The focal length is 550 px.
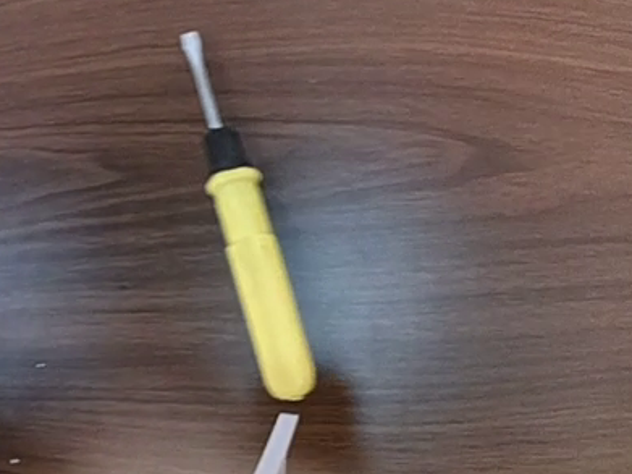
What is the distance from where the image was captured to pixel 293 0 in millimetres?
226

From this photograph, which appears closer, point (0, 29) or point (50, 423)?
point (50, 423)

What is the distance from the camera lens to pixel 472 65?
21.8cm

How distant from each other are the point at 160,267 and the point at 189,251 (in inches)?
0.50

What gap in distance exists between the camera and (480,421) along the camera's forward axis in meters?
0.188

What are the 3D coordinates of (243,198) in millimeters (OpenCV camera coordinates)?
(-25, -14, 189)

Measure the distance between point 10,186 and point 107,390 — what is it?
0.321ft

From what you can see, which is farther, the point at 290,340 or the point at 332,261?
the point at 332,261

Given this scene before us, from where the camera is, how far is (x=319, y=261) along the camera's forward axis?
0.201 m

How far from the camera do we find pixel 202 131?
0.213m

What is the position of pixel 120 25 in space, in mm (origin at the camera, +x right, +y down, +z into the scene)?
(-86, -97, 225)

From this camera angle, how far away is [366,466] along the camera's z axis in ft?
0.608

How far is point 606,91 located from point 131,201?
0.685 ft

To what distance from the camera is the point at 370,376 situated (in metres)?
0.192

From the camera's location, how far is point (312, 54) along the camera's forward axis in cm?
22.0

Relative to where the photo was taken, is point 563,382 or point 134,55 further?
point 134,55

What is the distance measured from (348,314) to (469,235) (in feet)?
0.180

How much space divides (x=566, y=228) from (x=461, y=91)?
69 mm

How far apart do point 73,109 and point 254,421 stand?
0.150 meters

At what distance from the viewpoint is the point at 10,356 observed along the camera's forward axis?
19.4cm

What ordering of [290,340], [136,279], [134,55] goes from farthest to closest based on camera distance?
1. [134,55]
2. [136,279]
3. [290,340]

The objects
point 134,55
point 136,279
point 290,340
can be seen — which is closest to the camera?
point 290,340

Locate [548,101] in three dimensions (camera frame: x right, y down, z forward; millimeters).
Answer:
(99, -58, 215)
